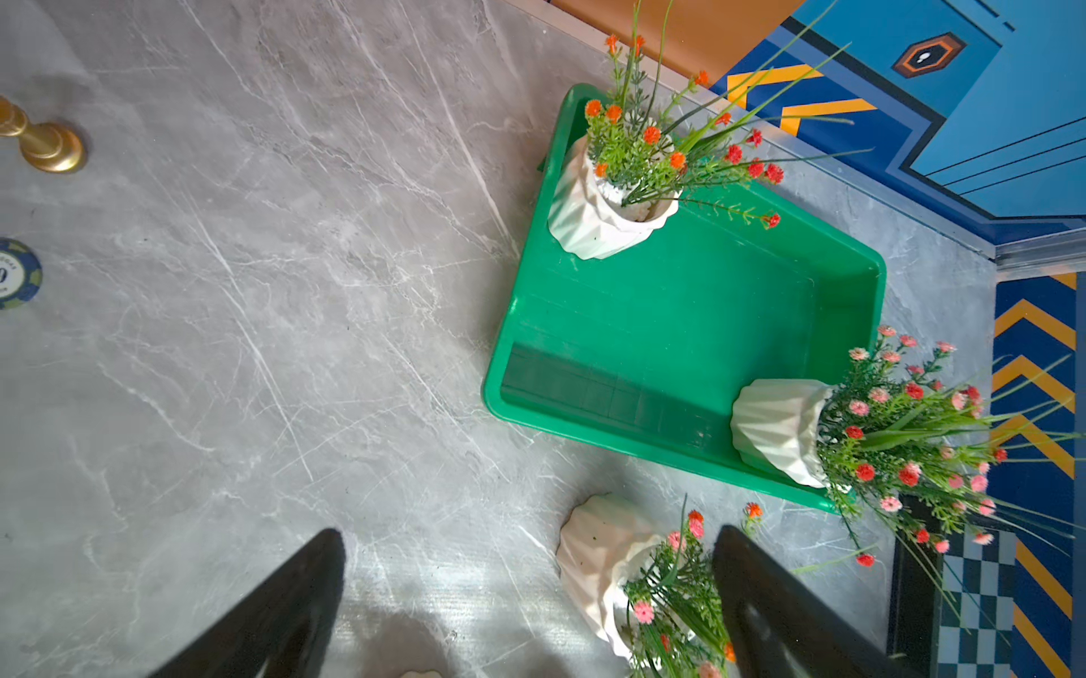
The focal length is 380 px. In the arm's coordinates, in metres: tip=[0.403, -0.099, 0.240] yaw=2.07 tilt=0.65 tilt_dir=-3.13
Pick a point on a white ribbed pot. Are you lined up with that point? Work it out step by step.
White ribbed pot: at (594, 234)
Spot straight below the gripper: (440, 427)
Gap right in the image: about 0.108 m
Gap up in the image: about 0.140 m
Image right, in the arm's axes = (cos(yaw), sin(yaw)) = (cos(2.07), sin(2.07)) = (-0.479, 0.878)
Image up, in the arm's axes = (-sin(yaw), cos(yaw)) = (-0.878, -0.479)
Move = gap right * image right + gap up * image up = 0.108 * (-0.479, 0.878) + 0.140 * (-0.878, -0.479) = (-0.175, 0.028) m
Target = tip + move = (0.403, -0.099) + (-0.175, 0.028) = (0.228, -0.071) m
Distance to move = sqrt((-0.175)^2 + 0.028^2) = 0.177 m
Lined up (within 0.02 m)? 0.177 >= 0.02, so no
